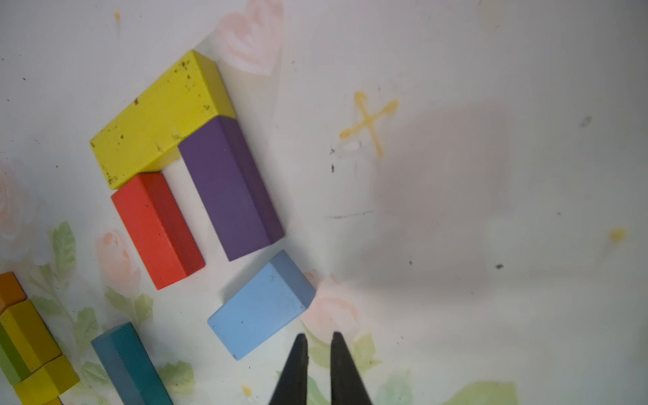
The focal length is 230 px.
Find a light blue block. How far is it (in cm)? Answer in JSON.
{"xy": [259, 305], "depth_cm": 11.6}
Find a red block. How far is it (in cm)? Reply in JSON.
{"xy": [154, 228], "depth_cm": 12.8}
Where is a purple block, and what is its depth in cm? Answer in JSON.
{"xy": [228, 189], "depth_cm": 10.7}
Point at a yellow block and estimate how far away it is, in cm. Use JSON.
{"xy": [158, 119], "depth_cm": 11.2}
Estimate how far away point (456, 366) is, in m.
0.104
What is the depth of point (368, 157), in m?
0.098
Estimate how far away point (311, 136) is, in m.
0.105
